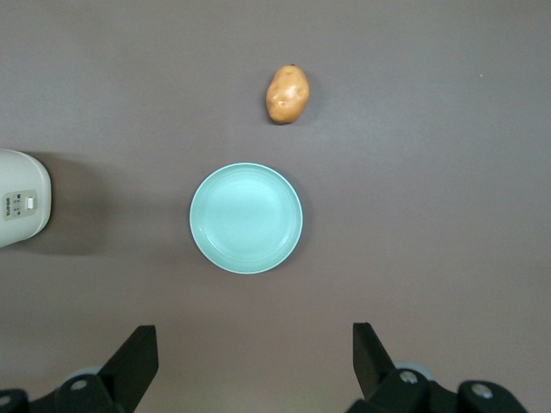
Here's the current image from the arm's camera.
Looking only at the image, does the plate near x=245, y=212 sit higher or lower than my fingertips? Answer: Higher.
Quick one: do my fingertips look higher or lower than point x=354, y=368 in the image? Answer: Higher.
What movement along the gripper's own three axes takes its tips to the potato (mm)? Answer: Right 21 mm / up 183 mm / forward 396 mm.
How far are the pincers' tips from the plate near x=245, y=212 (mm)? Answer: 447 mm.
